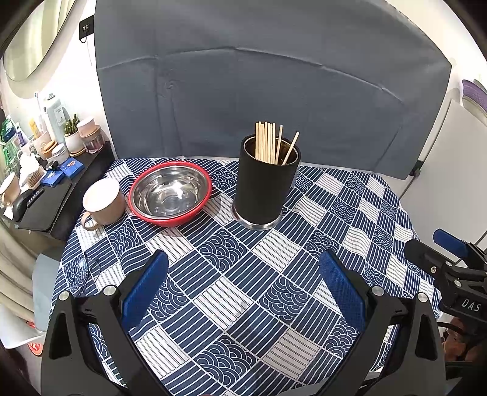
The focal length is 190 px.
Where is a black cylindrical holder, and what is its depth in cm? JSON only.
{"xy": [262, 183], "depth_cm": 31.2}
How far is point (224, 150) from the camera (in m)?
0.530
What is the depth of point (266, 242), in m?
0.369
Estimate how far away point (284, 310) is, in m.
0.275
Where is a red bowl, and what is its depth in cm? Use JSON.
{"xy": [185, 217], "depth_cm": 32.3}
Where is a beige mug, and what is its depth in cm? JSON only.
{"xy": [103, 201], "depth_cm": 31.3}
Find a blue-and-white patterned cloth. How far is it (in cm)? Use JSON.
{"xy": [244, 316], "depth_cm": 26.5}
